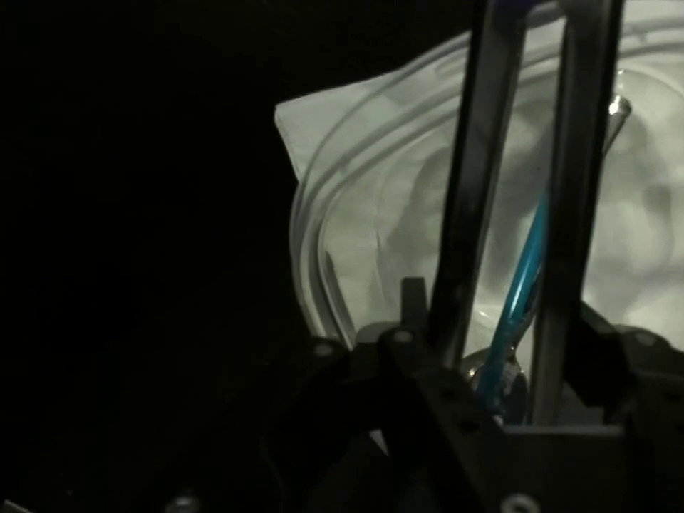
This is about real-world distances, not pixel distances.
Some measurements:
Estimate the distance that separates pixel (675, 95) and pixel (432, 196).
Around 4.0 in, point to point.
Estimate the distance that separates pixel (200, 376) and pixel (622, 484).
Around 10.6 in, point to point.
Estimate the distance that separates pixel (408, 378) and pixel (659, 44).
Around 3.8 in, point to point.
